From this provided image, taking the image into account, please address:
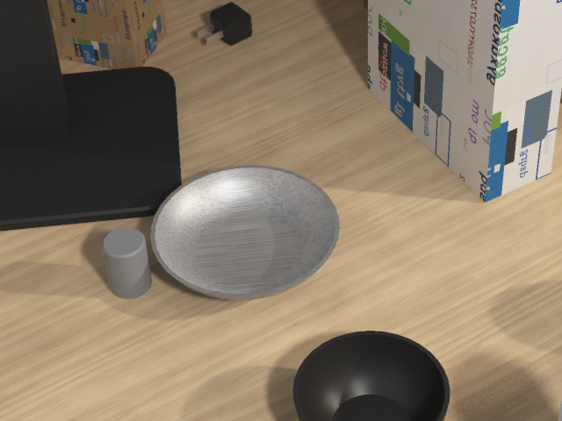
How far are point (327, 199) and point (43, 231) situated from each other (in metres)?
0.204

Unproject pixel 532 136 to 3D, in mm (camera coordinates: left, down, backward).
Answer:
(-176, -52, -917)

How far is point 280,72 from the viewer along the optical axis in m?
1.059

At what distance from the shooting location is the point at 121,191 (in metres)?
0.948

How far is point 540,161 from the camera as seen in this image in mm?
940

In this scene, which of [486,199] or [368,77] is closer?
[486,199]

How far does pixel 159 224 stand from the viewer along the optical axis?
0.900 meters

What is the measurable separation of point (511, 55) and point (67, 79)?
375mm

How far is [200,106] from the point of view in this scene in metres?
1.031

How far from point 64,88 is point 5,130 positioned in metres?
0.073

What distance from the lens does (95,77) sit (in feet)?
3.440

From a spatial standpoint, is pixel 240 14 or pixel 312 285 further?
pixel 240 14

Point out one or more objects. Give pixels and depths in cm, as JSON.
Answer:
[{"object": "cylinder", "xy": [126, 262], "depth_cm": 85.9}]

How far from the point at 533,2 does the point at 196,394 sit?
0.327 m

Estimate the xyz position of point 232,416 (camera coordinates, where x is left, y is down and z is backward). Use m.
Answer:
(0.030, 0.127, -0.809)

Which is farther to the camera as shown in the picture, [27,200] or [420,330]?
[27,200]

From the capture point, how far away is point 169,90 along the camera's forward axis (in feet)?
3.385

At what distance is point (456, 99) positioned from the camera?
3.007 ft
